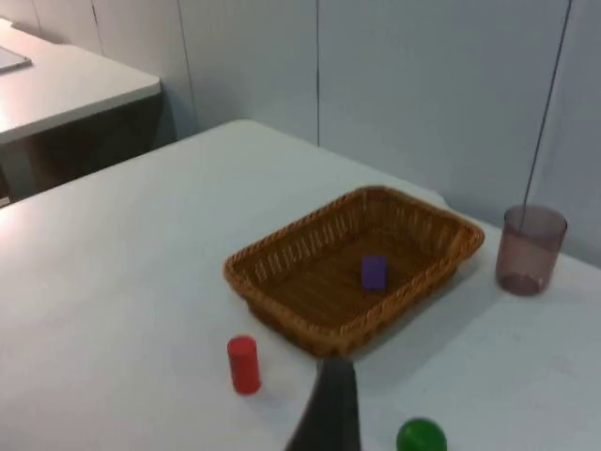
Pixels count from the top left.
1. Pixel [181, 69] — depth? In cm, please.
From the viewpoint of this photo, pixel [181, 69] is 133.0 cm away.
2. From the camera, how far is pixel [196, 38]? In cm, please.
Measured from the camera, pixel [196, 38] is 123.1 cm away.
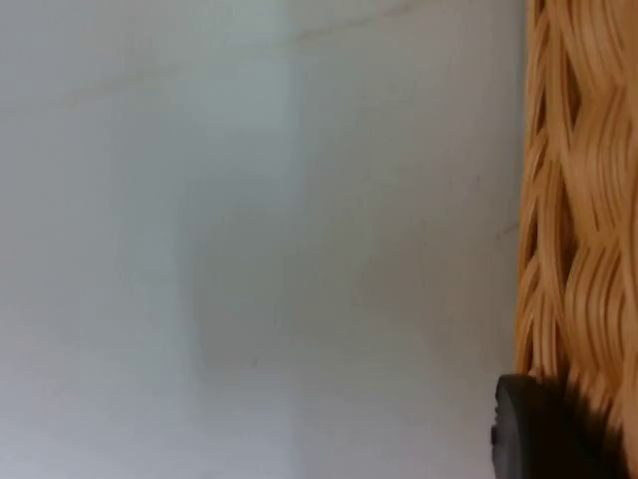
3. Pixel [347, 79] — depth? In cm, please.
From the viewpoint of this photo, pixel [347, 79] is 13.5 cm away.
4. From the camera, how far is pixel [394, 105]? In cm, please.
Measured from the camera, pixel [394, 105] is 13.7 cm away.
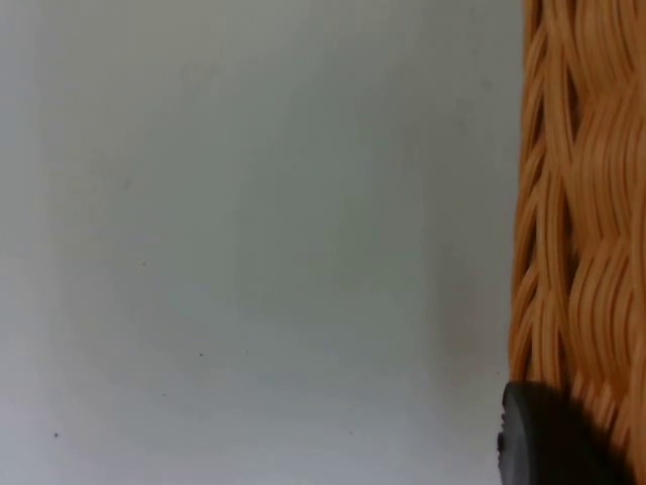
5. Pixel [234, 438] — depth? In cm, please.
From the viewpoint of this photo, pixel [234, 438] is 24.4 cm away.
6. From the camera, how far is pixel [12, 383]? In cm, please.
Measured from the camera, pixel [12, 383] is 21.3 cm away.
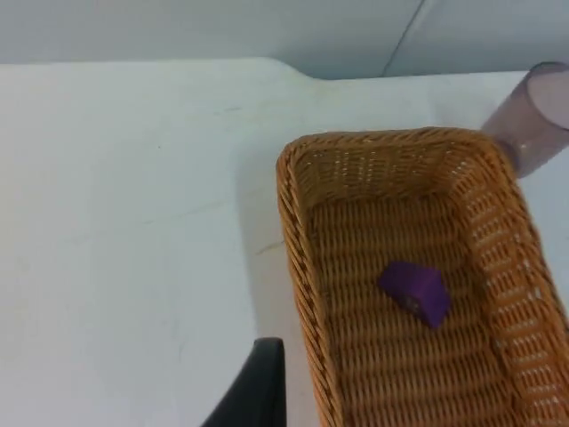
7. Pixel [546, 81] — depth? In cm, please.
From the viewpoint of this photo, pixel [546, 81] is 46.8 cm away.
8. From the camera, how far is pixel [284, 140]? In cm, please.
Measured from the camera, pixel [284, 140] is 49.7 cm away.
